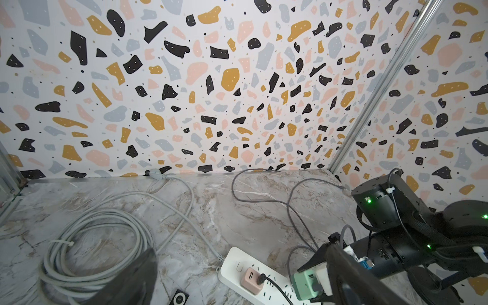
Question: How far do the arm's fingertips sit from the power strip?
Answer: The power strip is 36.3 centimetres away.

